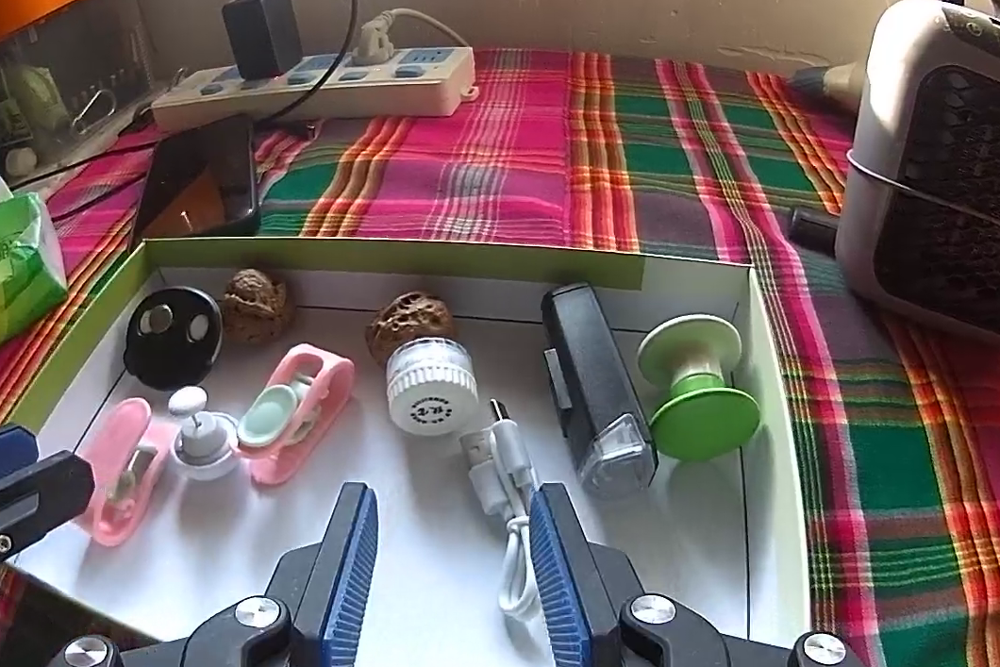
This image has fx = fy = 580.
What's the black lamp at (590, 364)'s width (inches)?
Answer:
0.9 inches.
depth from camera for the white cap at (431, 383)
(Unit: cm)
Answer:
16.6 centimetres.
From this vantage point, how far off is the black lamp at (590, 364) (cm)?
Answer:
16.3 centimetres.
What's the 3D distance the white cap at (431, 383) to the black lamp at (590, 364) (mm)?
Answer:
46 millimetres.
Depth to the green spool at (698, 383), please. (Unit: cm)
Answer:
15.4 centimetres.
